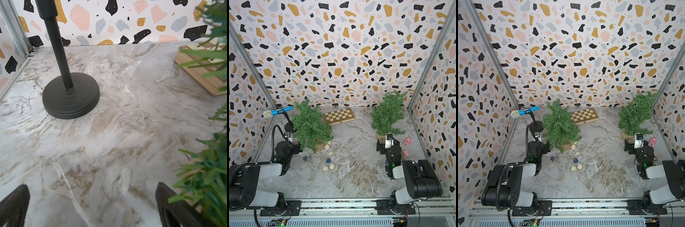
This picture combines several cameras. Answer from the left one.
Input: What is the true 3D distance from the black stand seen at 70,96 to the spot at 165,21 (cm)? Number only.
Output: 35.1
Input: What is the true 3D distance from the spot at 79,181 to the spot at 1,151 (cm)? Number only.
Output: 13.6
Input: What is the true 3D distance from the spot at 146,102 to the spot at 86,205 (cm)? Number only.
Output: 18.3
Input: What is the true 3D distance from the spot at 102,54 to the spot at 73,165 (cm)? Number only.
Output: 29.1
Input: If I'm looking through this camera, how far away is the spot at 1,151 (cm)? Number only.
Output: 17.3
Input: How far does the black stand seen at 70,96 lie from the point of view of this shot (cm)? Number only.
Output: 23.1
